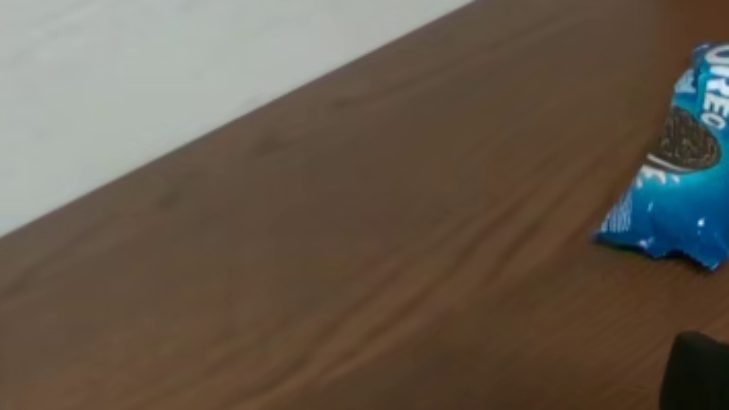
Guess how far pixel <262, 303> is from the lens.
0.398 m
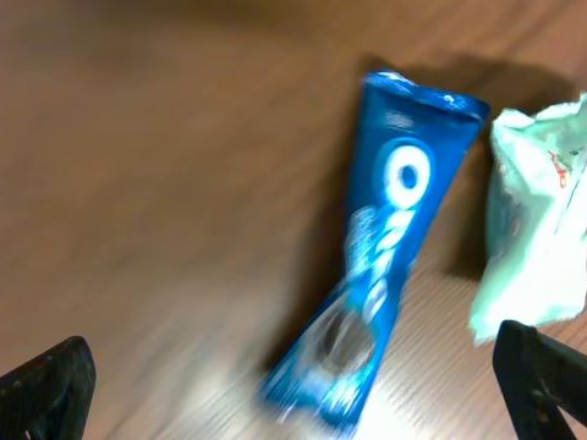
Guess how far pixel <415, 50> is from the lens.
0.221 m
